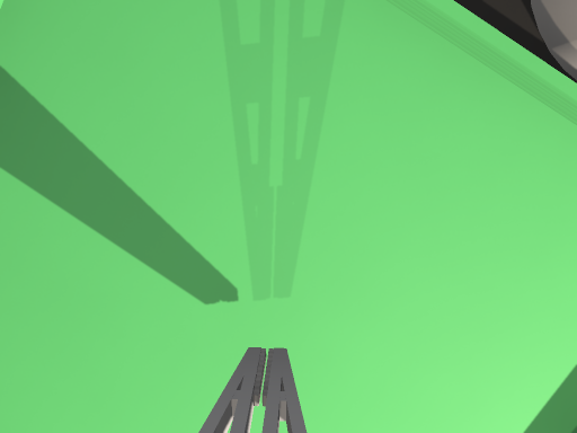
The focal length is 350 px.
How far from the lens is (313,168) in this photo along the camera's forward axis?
112mm

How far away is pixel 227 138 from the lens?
4.33 inches

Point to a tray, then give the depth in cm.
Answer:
(283, 215), 11.5 cm

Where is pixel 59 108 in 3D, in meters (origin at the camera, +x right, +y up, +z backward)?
(-0.069, 0.033, -0.107)

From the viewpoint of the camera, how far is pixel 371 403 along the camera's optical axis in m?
0.13

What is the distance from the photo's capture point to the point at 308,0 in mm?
103

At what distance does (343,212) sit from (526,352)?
8.6cm

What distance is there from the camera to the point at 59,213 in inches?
4.45

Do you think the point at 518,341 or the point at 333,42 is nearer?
the point at 333,42

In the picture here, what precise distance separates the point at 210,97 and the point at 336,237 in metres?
0.06

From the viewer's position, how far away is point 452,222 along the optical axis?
0.385 feet

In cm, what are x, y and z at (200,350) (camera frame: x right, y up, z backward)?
(-3.1, -4.7, -12.4)

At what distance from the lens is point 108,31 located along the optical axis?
103 millimetres

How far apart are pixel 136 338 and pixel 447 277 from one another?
109 millimetres

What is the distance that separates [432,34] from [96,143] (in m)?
0.11

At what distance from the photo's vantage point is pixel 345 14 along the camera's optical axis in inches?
4.09

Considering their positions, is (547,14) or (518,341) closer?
(547,14)
